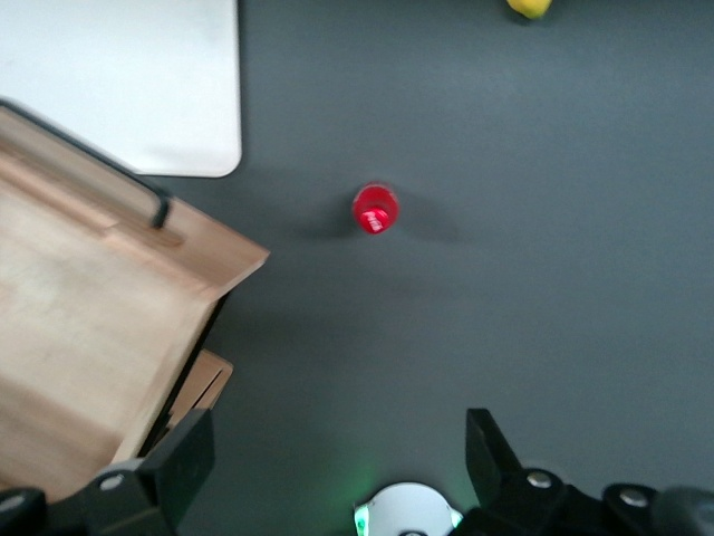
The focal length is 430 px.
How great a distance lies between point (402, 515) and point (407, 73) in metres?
0.66

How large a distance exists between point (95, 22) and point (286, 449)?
2.237ft

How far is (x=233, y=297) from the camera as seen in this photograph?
2.132 feet

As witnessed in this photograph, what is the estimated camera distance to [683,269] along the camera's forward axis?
0.62m

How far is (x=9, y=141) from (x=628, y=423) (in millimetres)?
866

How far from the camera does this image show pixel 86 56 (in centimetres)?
56.5

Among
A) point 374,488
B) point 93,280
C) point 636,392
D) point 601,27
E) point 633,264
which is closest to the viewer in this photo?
point 93,280

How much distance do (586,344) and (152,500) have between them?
2.245ft

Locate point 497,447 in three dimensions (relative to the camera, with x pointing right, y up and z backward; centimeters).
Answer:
(3.5, -4.7, -11.2)

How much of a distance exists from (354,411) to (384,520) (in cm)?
18.2

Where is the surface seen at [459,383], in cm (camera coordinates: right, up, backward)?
(15.3, -18.2, -67.9)

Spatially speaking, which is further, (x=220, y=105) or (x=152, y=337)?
(x=220, y=105)

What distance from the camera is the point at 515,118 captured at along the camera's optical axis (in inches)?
22.52

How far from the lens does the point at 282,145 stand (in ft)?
1.93

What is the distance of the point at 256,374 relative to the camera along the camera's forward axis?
68.4 centimetres

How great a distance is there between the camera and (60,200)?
0.32m

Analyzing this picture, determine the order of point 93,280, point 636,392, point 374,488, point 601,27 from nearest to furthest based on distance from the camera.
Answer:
point 93,280
point 601,27
point 636,392
point 374,488

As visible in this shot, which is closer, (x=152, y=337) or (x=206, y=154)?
(x=152, y=337)

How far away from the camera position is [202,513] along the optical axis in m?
0.76

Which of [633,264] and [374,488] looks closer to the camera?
[633,264]

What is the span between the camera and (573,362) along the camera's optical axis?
2.179 feet

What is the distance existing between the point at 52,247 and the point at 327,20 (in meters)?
0.41

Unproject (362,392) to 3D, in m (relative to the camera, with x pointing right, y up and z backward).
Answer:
(0.000, -0.198, -0.687)
